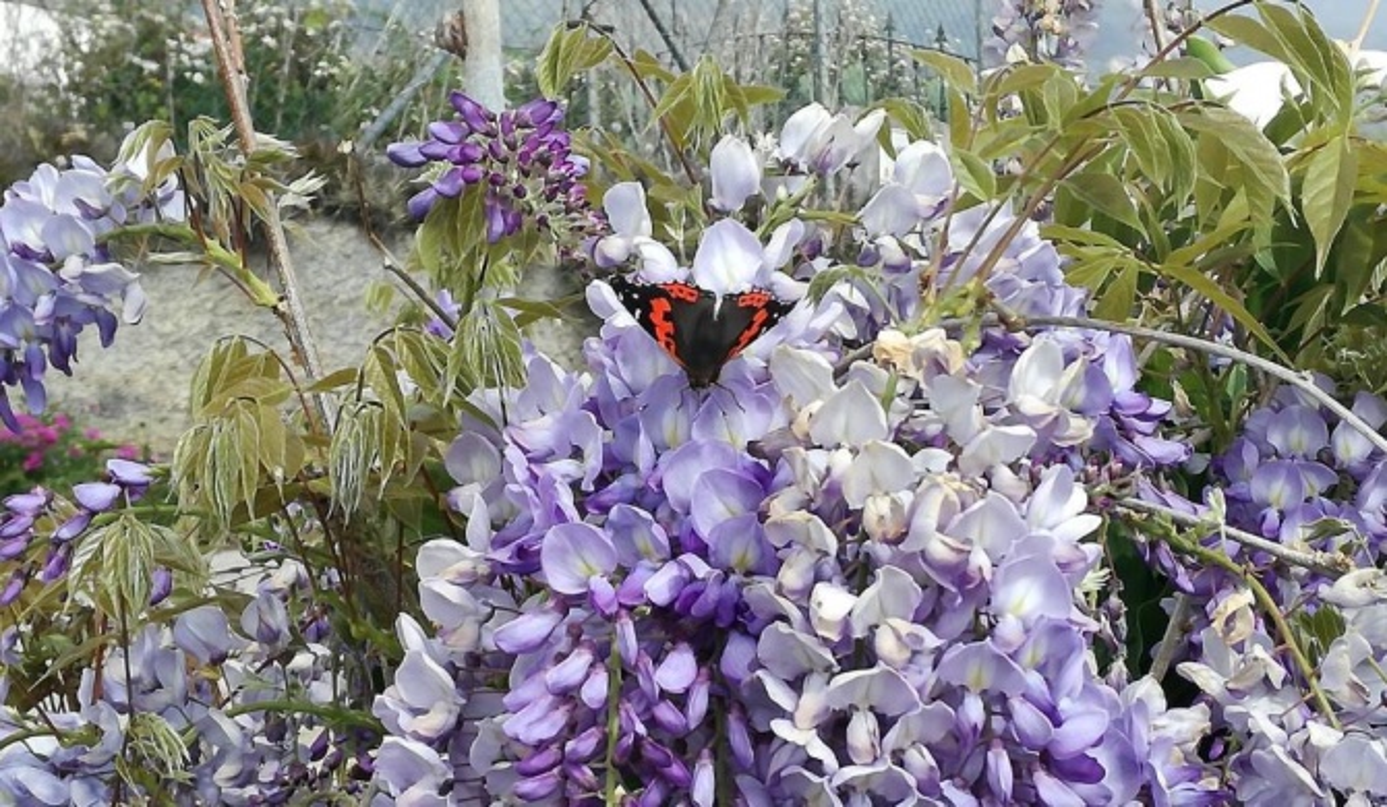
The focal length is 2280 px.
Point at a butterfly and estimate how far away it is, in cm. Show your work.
Pixel: (700, 321)
Endpoints: (617, 299), (764, 332)
Span in the image = sqrt((764 - 617)^2 + (332 - 299)^2) = 151 px
Real span ≈ 5.0 cm
Depth = focal length * real span / span in the image = 2280 * 5.0 / 151 = 75.5 cm
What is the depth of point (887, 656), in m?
0.722
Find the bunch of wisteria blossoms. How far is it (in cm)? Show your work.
Pixel: (502, 166)
Endpoints: (394, 143), (584, 187)
Span in the image = sqrt((584 - 394)^2 + (187 - 143)^2) = 195 px
Real span ≈ 7.4 cm
Depth = focal length * real span / span in the image = 2280 * 7.4 / 195 = 86.5 cm
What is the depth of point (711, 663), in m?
0.761
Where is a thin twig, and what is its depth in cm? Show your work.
Pixel: (1249, 541)
Endpoints: (1114, 501), (1352, 570)
Span in the image = sqrt((1352 - 1114)^2 + (570 - 501)^2) = 248 px
Real span ≈ 9.3 cm
Depth = focal length * real span / span in the image = 2280 * 9.3 / 248 = 85.5 cm
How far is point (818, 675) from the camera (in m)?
0.740
